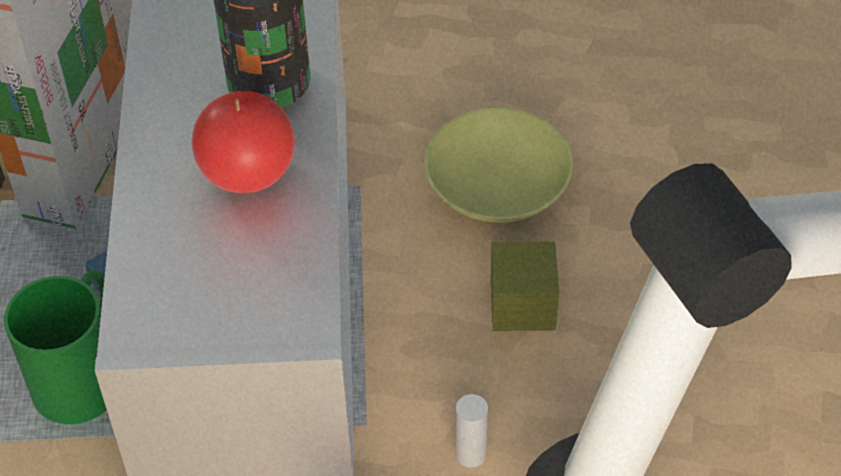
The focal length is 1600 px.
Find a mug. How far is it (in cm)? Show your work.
Location: (54, 326)
Edges: (54, 275), (56, 421)
Size in pixels = √((56 - 54)² + (421 - 275)²) = 146 px
Actual size ≈ 12.9 cm
Distance from the camera = focal length × actual size / size in pixels = 1600 × 12.9 / 146 = 141.4 cm
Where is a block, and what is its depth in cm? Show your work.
Location: (524, 286)
Edges: (525, 242), (525, 330)
Size in pixels = 330 - 242 = 88 px
Actual size ≈ 8.0 cm
Distance from the camera = focal length × actual size / size in pixels = 1600 × 8.0 / 88 = 145.5 cm
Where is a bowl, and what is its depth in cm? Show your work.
Location: (498, 165)
Edges: (424, 165), (572, 165)
Size in pixels = 572 - 424 = 148 px
Actual size ≈ 14.1 cm
Distance from the camera = focal length × actual size / size in pixels = 1600 × 14.1 / 148 = 152.4 cm
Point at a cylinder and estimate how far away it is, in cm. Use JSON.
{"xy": [471, 430], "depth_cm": 131.5}
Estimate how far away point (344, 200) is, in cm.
153.2
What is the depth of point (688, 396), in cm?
140.2
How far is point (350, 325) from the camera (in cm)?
144.4
